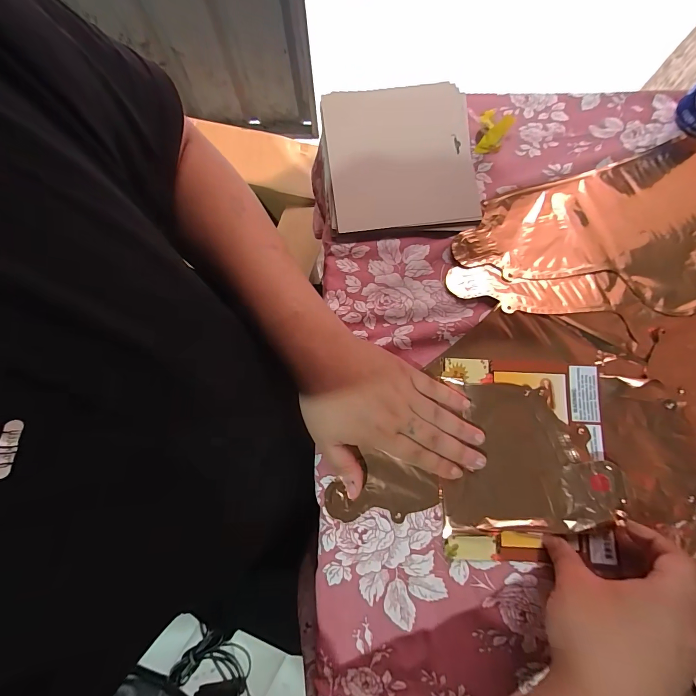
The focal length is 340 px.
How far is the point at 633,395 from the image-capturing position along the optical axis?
0.351 m

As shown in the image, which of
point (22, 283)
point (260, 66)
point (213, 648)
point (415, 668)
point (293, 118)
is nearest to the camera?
point (22, 283)

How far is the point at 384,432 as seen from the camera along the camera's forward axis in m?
0.323

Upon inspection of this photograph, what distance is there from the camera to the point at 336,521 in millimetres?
332

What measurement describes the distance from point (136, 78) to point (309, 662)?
55.0 centimetres

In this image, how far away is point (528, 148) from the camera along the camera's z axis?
1.390 ft

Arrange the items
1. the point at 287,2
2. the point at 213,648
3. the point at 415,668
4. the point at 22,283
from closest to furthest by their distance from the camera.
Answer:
the point at 22,283 < the point at 415,668 < the point at 213,648 < the point at 287,2

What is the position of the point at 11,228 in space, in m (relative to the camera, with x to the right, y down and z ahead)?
(-0.157, -0.055, 0.159)

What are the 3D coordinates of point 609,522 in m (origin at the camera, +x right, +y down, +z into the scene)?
(0.240, 0.161, 0.314)

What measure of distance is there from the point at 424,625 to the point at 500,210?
0.437 meters

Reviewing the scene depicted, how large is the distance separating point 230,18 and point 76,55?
3.872ft

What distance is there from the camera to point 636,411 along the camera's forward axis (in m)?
0.348

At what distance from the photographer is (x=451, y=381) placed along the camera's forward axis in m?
0.362

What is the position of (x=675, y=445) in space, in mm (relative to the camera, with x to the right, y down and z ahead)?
(324, 96, 338)

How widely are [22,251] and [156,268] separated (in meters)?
0.074

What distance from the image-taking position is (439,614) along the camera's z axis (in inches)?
12.39

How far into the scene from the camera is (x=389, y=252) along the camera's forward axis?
0.394 m

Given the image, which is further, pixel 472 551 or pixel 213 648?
pixel 213 648

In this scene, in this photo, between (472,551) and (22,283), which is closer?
(22,283)

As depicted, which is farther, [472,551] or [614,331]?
[614,331]

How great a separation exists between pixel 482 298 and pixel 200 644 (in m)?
0.725

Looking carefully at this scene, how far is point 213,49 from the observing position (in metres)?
1.103

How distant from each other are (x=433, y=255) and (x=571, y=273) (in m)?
0.155
